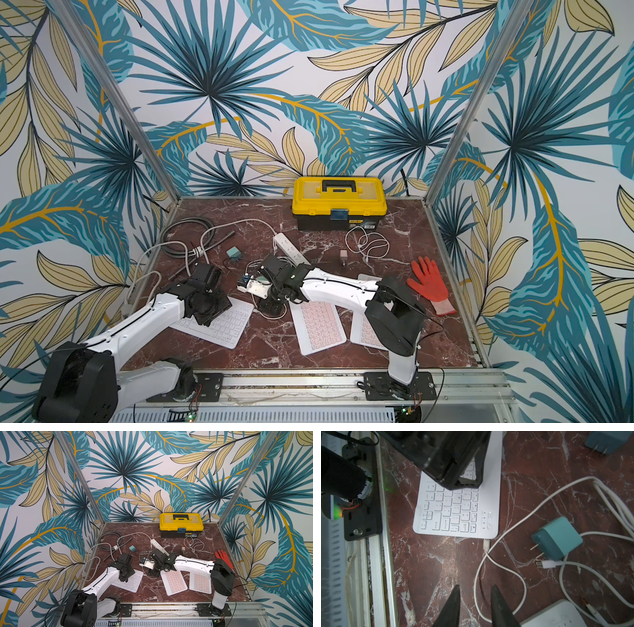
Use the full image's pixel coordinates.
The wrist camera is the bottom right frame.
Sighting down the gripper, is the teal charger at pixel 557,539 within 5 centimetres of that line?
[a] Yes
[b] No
[b]
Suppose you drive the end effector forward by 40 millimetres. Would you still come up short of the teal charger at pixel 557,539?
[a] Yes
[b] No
[a]
